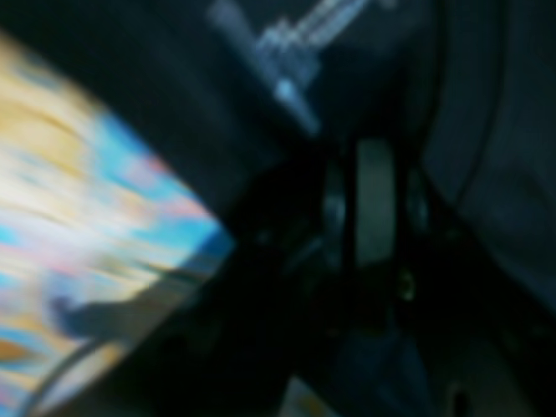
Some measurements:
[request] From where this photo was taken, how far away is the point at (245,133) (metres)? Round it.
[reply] 0.13 m
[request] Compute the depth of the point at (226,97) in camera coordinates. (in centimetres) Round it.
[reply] 13 cm
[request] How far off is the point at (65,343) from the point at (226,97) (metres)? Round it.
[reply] 0.10 m
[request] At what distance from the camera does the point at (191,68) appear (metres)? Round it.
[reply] 0.13 m
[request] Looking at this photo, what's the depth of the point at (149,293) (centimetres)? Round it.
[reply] 16 cm
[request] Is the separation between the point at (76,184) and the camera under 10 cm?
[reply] no
